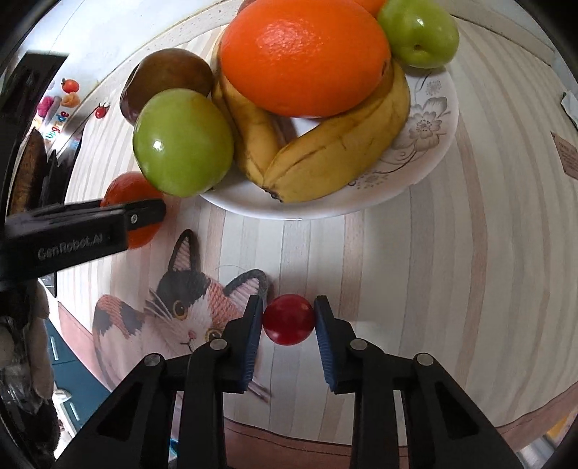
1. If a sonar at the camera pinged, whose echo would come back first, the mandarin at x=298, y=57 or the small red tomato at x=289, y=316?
The mandarin.
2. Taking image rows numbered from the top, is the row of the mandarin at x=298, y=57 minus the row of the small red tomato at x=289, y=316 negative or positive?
Negative.
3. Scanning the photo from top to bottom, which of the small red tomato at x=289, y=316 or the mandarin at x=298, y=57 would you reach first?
The mandarin.
